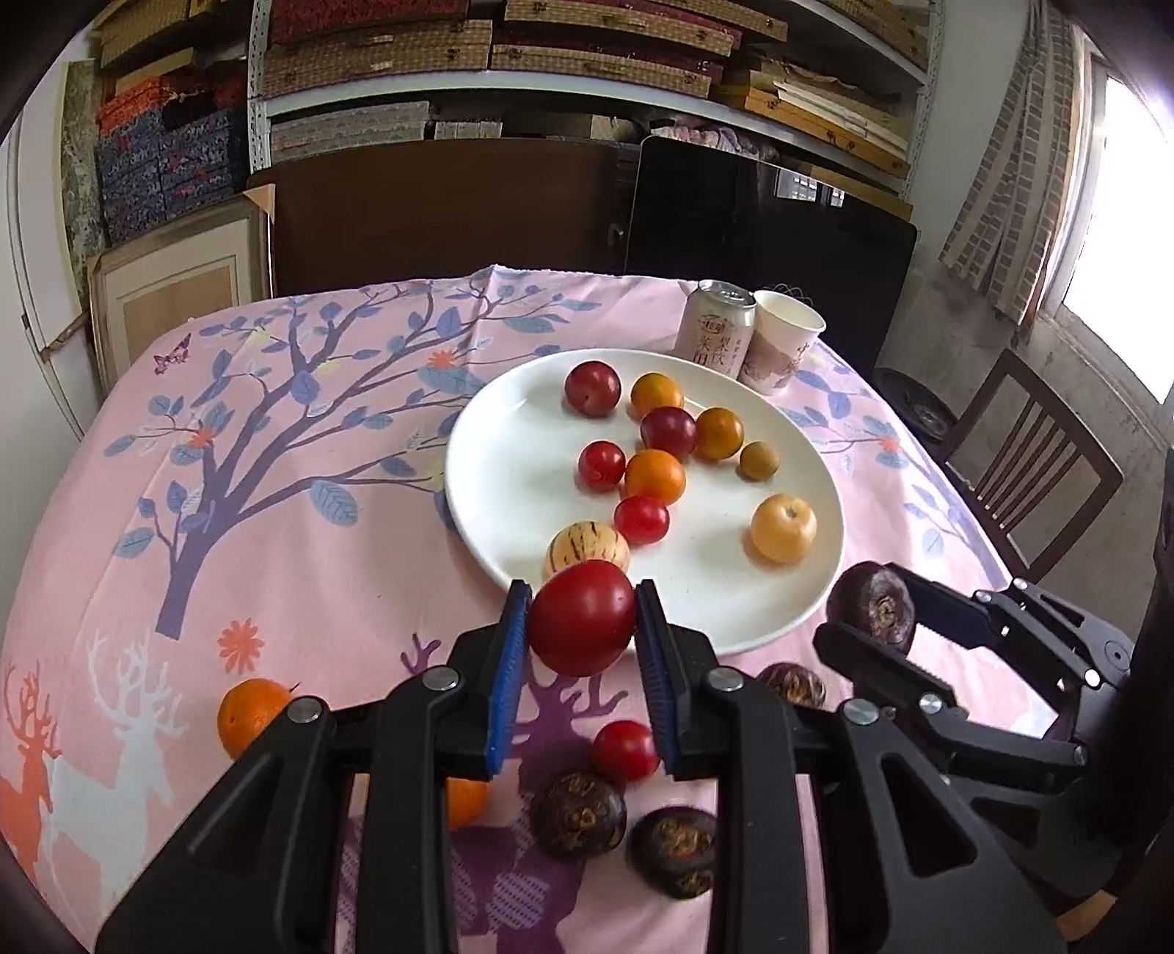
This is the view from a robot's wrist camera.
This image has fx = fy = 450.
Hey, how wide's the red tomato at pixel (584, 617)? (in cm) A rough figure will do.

3 centimeters.

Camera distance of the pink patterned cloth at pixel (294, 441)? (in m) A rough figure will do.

0.28 meters.

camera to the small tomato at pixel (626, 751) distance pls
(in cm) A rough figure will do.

16 centimeters.

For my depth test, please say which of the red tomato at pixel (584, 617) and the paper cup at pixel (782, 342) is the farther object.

The paper cup.

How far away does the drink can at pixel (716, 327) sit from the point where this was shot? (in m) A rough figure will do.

0.34 meters.

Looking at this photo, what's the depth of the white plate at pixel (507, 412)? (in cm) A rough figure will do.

30 centimeters.

